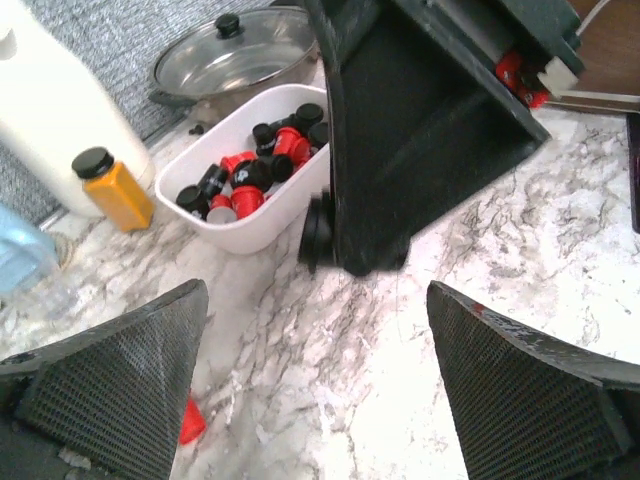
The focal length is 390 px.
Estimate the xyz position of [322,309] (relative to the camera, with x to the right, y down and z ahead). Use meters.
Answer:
(0.003, 0.065, 0.378)

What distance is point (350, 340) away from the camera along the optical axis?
35.3 centimetres

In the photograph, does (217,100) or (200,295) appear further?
(217,100)

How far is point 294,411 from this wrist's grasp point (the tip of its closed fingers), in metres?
0.212

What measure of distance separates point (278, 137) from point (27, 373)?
478mm

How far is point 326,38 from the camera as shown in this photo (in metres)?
0.105

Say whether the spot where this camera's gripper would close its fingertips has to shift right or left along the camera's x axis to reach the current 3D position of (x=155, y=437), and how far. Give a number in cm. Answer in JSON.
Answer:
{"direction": "left", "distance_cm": 3.9}

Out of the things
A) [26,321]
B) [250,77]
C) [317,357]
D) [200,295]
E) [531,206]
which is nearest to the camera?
[200,295]

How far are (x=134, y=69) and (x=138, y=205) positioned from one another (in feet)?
0.952

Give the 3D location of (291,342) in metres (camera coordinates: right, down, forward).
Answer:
(-0.026, 0.093, 0.362)

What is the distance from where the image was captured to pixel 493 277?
36.5cm

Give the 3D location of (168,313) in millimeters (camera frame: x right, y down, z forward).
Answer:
(-44, 21, 114)

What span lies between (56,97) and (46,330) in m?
0.256

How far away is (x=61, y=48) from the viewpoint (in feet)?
1.423

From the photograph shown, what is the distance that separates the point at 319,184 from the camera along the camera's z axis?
45.5cm

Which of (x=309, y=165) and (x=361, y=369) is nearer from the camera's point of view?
(x=361, y=369)

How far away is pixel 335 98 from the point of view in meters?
0.117

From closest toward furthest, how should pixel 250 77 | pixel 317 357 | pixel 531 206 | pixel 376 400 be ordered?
pixel 376 400 → pixel 317 357 → pixel 531 206 → pixel 250 77

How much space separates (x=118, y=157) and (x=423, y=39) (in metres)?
0.483

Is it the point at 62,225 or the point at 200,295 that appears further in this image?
the point at 62,225

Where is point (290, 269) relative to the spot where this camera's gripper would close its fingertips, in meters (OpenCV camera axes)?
(-0.024, 0.012, 0.266)

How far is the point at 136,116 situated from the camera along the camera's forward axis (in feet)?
2.149

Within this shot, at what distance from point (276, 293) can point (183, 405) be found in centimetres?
27.3

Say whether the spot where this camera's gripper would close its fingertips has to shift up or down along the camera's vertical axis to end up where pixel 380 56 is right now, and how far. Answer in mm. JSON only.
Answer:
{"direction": "up", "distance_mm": 73}

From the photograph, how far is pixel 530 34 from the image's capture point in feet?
0.346

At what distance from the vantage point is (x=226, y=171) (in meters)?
0.492

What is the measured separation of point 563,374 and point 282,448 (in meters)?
0.287
